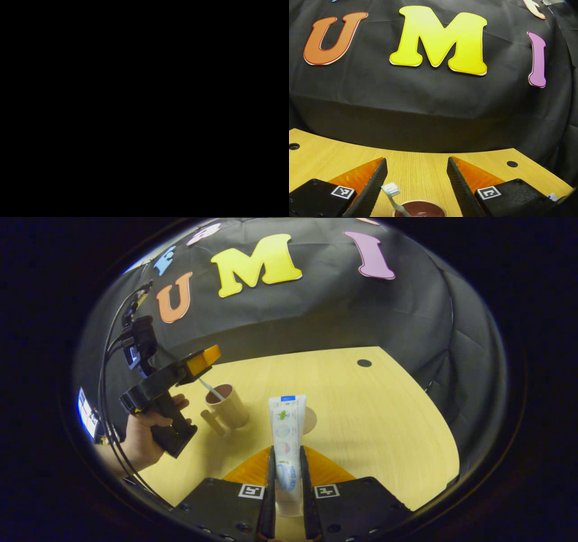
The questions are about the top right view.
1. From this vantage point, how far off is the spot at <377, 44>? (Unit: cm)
It's 36.4 cm away.
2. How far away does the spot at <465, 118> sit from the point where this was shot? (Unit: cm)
I'd estimate 44.2 cm.
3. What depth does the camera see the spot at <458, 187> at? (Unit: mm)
About 97 mm from the camera.
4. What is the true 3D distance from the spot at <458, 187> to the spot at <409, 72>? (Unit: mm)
They're about 378 mm apart.
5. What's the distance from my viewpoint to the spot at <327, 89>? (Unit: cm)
About 33.8 cm.
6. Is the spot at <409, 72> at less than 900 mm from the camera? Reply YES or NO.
YES.
